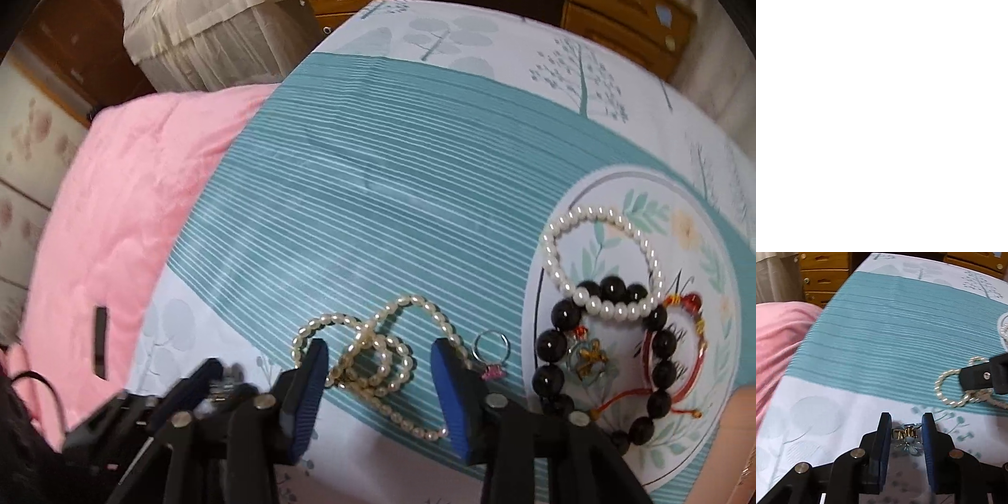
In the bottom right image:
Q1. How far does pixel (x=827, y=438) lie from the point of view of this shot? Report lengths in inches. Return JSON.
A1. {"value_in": 5.0}

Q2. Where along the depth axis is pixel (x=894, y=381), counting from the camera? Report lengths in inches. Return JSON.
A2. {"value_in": 6.1}

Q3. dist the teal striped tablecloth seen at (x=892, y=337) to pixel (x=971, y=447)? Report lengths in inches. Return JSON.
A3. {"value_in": 5.1}

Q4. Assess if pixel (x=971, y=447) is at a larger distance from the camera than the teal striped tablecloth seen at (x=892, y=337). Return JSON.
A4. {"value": false}

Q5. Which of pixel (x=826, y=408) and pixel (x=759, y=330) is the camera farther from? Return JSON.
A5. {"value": "pixel (x=759, y=330)"}

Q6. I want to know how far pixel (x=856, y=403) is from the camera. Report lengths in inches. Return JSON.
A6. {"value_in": 5.6}

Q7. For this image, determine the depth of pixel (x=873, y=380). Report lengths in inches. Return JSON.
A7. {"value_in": 6.2}

